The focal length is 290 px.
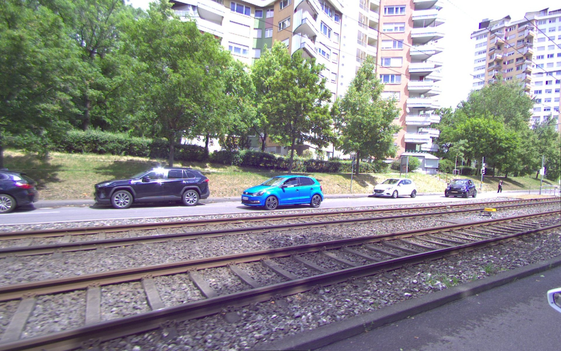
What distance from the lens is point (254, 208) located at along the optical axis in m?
11.2

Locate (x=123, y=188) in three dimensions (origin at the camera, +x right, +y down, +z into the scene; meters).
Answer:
(-6.28, 0.43, 11.35)

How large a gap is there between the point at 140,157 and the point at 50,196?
32.2 ft

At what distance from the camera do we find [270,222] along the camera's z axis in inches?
352

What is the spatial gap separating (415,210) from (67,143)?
2294 centimetres

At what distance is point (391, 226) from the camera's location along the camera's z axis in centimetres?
875

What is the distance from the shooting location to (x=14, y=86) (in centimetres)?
1094

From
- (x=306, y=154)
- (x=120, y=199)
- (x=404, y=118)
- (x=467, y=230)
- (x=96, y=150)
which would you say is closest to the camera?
(x=467, y=230)

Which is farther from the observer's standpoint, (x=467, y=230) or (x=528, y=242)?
(x=467, y=230)

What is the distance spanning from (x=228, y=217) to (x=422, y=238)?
544 cm

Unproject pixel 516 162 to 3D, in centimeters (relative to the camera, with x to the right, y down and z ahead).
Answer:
(3605, -224, 4441)

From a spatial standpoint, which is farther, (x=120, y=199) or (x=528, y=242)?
(x=120, y=199)

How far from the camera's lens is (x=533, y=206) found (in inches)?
627

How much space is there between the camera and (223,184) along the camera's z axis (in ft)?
60.9

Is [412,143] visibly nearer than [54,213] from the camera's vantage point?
No

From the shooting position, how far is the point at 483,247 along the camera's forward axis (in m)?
6.51

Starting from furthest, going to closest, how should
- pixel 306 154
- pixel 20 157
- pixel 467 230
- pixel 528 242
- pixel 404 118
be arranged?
1. pixel 404 118
2. pixel 306 154
3. pixel 20 157
4. pixel 467 230
5. pixel 528 242

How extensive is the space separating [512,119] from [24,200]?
63.2 meters

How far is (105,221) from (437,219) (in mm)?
10785

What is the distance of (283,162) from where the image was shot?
92.5 feet

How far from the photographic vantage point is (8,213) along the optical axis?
8701 millimetres

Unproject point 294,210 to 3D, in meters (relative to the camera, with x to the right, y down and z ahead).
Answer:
(0.47, 1.20, 10.99)

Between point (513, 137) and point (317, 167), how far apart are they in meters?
31.4
